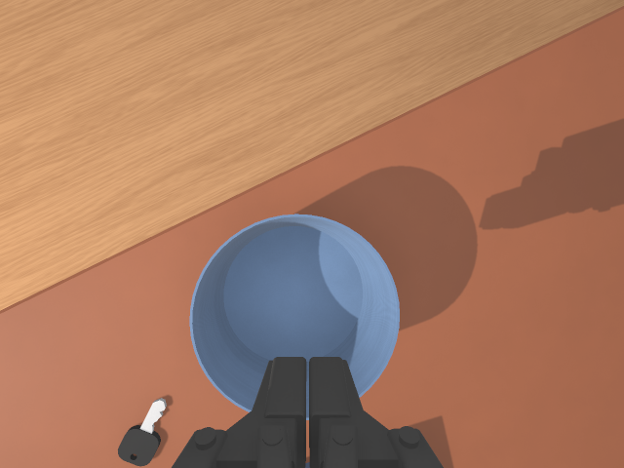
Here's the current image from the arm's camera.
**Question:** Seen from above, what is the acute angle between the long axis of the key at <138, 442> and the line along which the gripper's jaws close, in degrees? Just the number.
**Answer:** 63

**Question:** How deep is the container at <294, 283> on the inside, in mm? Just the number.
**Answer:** 46

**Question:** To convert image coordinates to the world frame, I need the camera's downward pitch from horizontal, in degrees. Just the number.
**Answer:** 84

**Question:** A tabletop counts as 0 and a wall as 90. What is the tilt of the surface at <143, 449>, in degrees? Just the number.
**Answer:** 0

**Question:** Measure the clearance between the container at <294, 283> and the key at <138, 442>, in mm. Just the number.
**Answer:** 56

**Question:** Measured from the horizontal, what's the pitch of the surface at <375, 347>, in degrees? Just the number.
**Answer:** 84

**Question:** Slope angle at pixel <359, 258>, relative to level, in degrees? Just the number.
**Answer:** 82

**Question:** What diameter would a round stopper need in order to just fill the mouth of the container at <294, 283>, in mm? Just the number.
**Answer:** 96

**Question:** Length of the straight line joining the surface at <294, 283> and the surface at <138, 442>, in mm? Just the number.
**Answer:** 133

